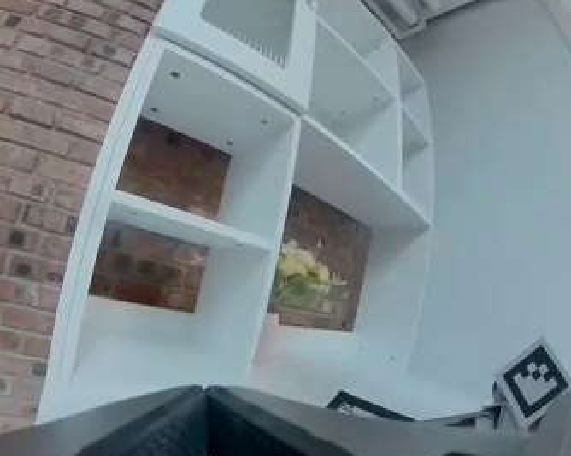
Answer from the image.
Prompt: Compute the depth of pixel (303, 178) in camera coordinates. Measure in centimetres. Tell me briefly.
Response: The z-distance from the camera to pixel (303, 178) is 75.1 cm.

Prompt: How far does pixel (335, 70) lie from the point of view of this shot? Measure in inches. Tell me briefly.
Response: Pixel (335, 70) is at a depth of 28.5 in.

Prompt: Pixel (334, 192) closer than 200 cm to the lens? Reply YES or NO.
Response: YES

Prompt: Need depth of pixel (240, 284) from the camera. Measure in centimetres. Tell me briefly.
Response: Along the camera's viewing axis, pixel (240, 284) is 44.5 cm out.

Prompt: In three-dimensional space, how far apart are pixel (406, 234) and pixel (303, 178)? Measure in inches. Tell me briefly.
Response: The real-world distance between pixel (406, 234) and pixel (303, 178) is approximately 19.1 in.

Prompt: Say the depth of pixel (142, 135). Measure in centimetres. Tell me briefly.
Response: Pixel (142, 135) appears at a camera distance of 55.0 cm.

